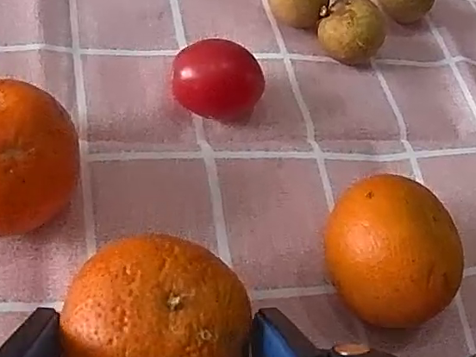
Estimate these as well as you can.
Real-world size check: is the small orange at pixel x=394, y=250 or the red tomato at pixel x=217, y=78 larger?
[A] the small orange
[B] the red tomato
A
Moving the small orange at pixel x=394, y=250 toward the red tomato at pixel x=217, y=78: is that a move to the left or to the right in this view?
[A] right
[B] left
B
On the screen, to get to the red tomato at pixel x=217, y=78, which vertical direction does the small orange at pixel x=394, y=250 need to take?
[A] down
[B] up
B
